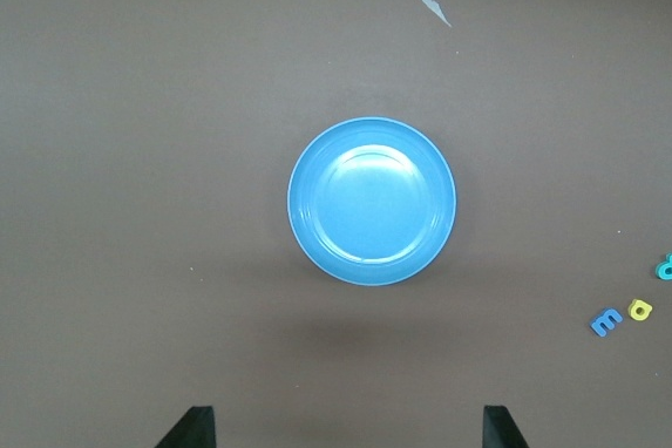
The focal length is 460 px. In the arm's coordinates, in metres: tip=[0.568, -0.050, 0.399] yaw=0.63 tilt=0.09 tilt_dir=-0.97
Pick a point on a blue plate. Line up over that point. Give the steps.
Blue plate: pixel (371, 198)
Spot straight below the gripper: (371, 236)
Error right in the picture ≈ 0.001 m
Error up in the picture ≈ 0.045 m
Picture right, in the arm's axes = (cos(yaw), sin(yaw)) = (cos(0.63), sin(0.63)) = (0.808, 0.589)
Picture up, in the arm's axes = (-sin(yaw), cos(yaw)) = (-0.589, 0.808)
Move = error right * picture right + error up * picture up = 0.001 * (0.808, 0.589) + 0.045 * (-0.589, 0.808) = (-0.026, 0.037) m
New position = tip + move = (0.568, -0.050) + (-0.026, 0.037) = (0.542, -0.013) m
Length of the move = sqrt((-0.026)^2 + 0.037^2) = 0.045 m
Already lined up (within 0.02 m)? 0.045 >= 0.02, so no
